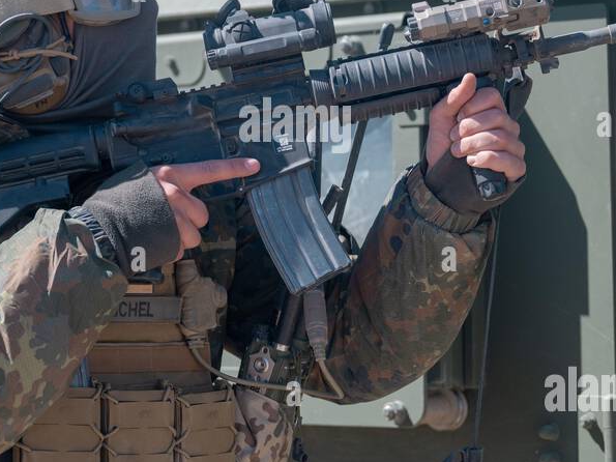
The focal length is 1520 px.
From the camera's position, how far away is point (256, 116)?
8.72 ft

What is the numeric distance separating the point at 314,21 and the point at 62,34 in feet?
1.46

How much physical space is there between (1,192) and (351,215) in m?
1.04

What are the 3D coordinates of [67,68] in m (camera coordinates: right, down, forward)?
(-0.41, -0.27, 2.55)

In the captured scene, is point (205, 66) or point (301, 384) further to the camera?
point (205, 66)

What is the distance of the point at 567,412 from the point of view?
310 centimetres

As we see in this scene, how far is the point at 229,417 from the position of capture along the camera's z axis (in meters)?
2.62

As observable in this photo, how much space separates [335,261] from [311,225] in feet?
0.27

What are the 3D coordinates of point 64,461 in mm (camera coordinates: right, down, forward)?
(-390, 369, 2442)

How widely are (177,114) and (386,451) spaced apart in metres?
1.09

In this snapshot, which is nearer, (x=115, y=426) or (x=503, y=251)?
(x=115, y=426)

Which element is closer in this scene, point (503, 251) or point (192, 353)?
point (192, 353)

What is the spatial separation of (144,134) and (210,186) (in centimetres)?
15

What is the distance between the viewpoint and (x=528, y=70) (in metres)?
3.19

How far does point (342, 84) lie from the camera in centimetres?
269

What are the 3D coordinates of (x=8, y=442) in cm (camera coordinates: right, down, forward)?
(-44, 31, 225)

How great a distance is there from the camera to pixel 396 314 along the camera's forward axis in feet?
8.71

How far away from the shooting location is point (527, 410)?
316 centimetres

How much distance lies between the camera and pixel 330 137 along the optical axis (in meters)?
3.34

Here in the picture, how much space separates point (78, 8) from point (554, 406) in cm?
129

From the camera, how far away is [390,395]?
3.14 m
